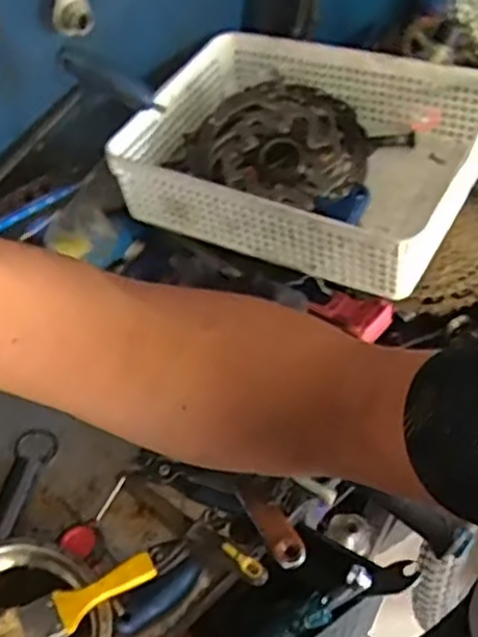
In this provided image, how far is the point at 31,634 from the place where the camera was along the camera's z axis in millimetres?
558

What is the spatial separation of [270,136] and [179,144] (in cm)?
10.1

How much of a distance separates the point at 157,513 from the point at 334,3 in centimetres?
74.3

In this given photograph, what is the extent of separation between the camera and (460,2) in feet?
3.52

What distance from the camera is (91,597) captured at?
0.57 m

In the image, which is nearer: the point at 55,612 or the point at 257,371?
the point at 257,371

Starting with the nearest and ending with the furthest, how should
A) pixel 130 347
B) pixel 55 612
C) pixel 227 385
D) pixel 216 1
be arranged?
pixel 130 347 < pixel 227 385 < pixel 55 612 < pixel 216 1

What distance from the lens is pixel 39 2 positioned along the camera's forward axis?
0.67 metres

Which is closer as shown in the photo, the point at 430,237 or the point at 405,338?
the point at 430,237

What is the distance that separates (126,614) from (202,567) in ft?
0.25

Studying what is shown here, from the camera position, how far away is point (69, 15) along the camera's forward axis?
681 mm

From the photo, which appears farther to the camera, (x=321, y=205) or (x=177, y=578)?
(x=321, y=205)

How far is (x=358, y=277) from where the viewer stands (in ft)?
2.21

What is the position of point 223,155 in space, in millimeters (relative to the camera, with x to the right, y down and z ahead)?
(-16, -163, 766)

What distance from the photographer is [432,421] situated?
1.015 ft

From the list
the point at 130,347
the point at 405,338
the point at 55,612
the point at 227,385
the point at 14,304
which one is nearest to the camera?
the point at 14,304

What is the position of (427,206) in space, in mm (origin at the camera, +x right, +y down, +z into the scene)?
(192, -112, 768)

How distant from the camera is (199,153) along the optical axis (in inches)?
31.80

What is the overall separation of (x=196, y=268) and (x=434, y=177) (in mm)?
268

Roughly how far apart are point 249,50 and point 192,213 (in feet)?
0.77

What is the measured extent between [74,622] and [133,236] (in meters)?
0.43

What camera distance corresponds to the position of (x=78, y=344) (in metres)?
0.28

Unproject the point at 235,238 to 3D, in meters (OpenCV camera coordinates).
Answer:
(-0.003, -0.075, 0.724)
